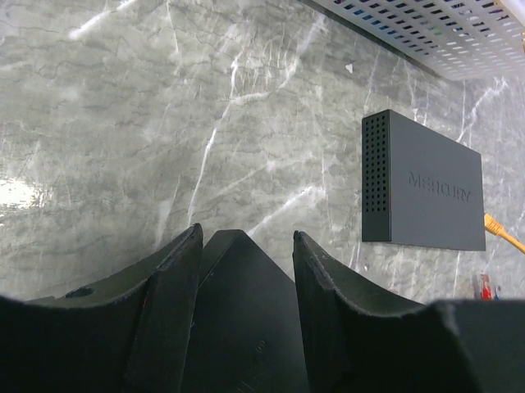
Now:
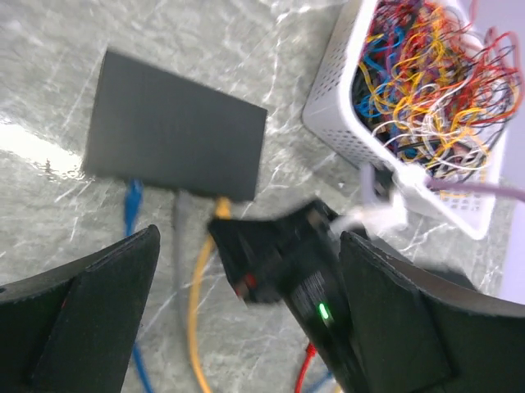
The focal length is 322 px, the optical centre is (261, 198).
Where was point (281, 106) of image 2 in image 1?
out of view
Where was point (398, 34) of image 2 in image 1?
out of view
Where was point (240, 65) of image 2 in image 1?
out of view
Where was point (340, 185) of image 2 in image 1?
[349, 68]
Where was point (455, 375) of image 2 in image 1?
on the gripper
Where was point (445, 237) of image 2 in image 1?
[494, 107]
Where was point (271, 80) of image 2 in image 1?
out of view
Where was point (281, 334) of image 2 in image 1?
hidden
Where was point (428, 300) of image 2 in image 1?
on the gripper
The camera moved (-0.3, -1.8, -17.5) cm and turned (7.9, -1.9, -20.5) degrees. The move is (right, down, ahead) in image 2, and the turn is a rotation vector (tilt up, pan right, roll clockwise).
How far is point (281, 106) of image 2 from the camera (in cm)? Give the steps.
Same point in image 1: out of view, so can't triangulate
Depth ≈ 38.2 cm
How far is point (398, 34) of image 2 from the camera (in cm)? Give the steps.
Same point in image 1: out of view, so can't triangulate
Depth ≈ 36.9 cm
